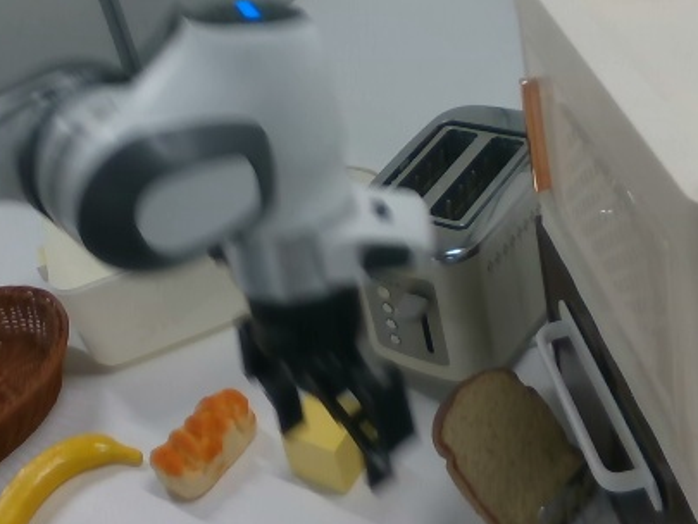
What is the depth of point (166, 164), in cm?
53.5
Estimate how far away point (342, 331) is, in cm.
66.3
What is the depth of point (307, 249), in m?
0.619
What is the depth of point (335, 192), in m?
0.621
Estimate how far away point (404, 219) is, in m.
0.635
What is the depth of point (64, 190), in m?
0.546
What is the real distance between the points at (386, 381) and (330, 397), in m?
0.047
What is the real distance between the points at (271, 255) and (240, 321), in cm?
13.5
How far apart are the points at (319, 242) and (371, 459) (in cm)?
17.4
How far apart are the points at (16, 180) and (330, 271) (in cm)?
19.3
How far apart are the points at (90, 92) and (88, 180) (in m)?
0.069
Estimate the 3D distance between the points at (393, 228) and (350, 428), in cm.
15.2
